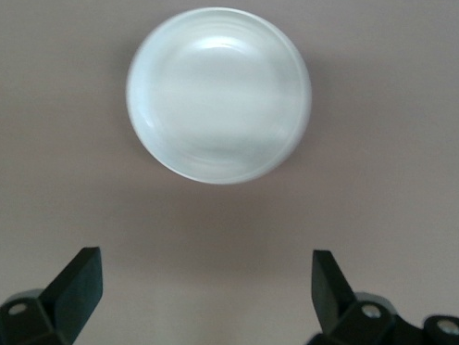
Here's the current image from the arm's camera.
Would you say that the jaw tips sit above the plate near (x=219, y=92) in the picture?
No.
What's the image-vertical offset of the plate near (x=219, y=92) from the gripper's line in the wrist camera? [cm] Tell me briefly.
Estimate: 7.0 centimetres up.
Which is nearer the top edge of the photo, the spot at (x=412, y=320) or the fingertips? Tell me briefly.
The fingertips are nearer the top of the photo than the spot at (x=412, y=320).
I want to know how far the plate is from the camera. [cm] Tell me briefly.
Roughly 41.3 centimetres from the viewpoint.
